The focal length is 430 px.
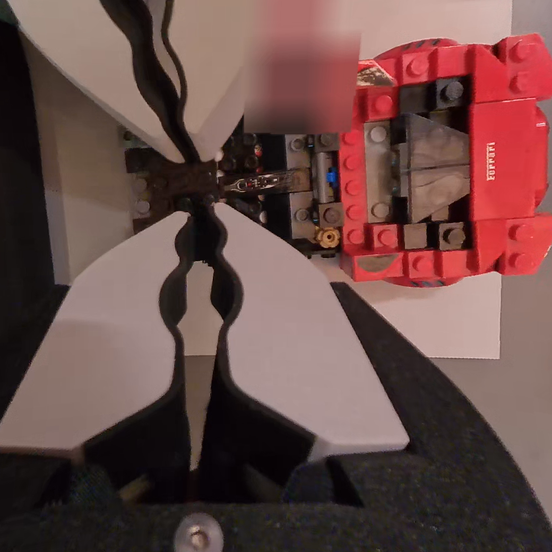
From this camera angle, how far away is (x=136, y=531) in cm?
5.1

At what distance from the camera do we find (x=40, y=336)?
7.6cm

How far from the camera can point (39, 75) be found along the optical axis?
0.144m

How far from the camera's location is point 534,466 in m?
0.187

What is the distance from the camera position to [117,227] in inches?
6.24

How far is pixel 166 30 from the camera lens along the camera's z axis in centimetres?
8.7

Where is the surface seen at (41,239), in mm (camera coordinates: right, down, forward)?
(-93, -15, 152)

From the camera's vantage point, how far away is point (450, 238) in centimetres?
13.4

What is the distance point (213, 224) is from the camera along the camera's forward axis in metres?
0.115

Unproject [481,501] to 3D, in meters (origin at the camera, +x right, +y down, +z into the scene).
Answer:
(0.026, 0.029, 0.065)

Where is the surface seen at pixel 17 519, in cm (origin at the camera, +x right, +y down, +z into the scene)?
(-3.2, 2.9, 4.9)

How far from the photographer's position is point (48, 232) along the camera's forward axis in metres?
0.156
